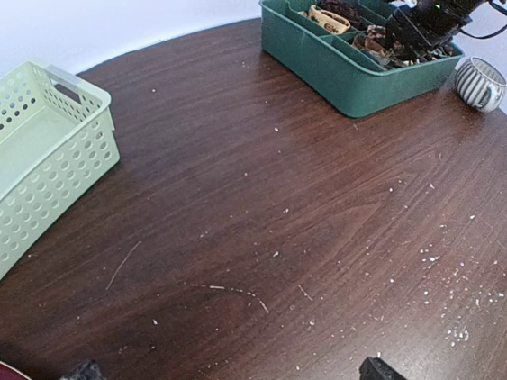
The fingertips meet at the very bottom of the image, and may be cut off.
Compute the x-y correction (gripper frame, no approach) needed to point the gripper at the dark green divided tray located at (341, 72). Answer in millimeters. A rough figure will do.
134 mm right / 120 mm up

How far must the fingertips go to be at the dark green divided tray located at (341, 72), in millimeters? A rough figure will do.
around 363 mm

